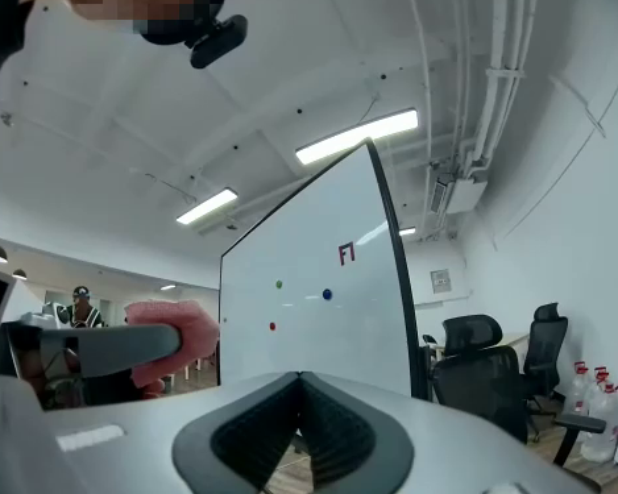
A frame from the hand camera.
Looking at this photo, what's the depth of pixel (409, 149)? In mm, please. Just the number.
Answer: 2585
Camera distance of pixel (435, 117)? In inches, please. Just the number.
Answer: 86.4
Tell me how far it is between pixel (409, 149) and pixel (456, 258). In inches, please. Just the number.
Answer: 121.1
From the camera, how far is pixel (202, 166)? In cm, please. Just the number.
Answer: 286.6
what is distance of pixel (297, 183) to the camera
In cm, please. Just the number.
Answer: 318.4
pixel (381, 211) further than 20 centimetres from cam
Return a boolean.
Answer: true
